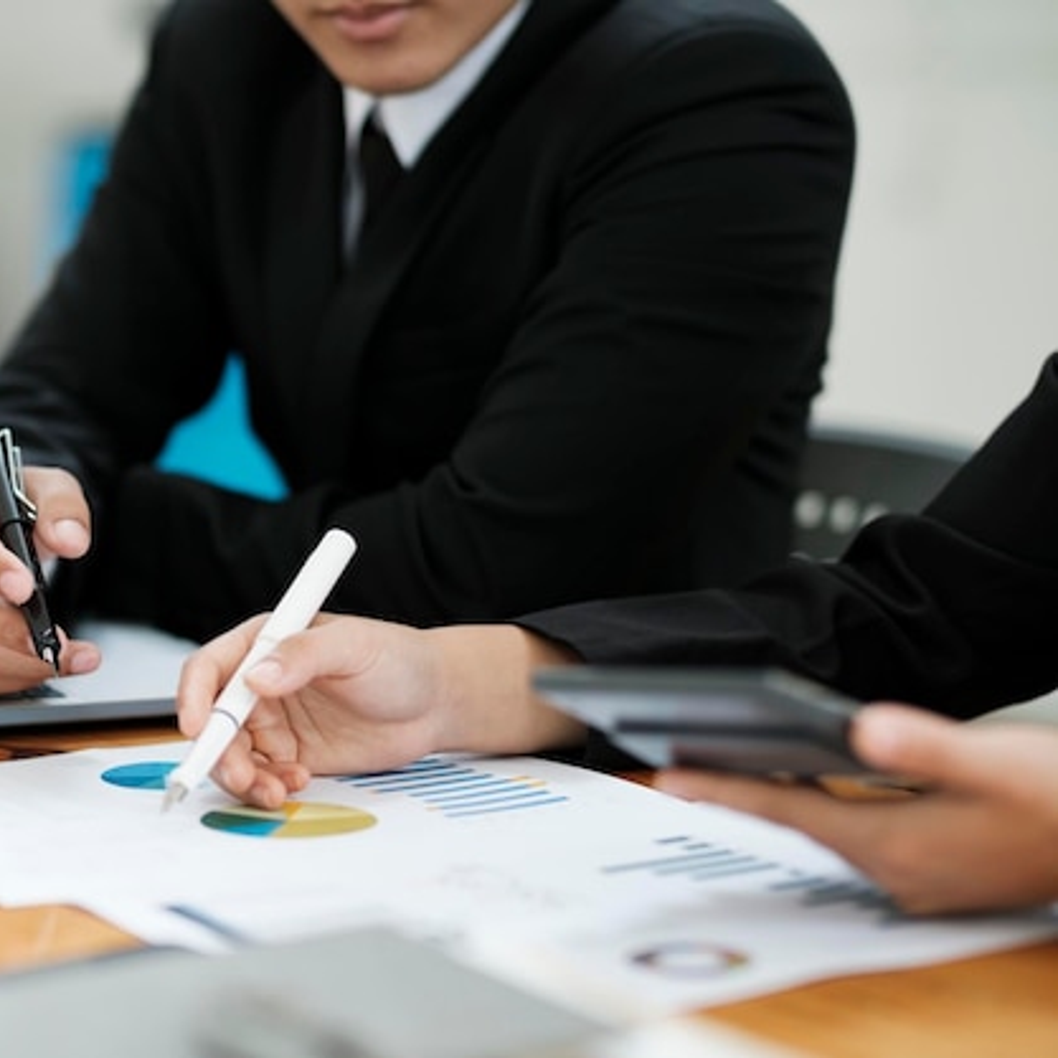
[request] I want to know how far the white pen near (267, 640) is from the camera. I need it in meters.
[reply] The depth is 1.403 m.
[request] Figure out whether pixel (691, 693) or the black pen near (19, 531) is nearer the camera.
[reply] The nearer one is pixel (691, 693).
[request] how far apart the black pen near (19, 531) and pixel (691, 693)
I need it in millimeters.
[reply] Just about 479 mm.
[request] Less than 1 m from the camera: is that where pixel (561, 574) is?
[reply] no
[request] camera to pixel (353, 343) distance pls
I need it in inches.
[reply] About 72.7 in from the camera.
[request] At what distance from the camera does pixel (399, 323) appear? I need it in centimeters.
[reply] Looks like 184.8 cm.
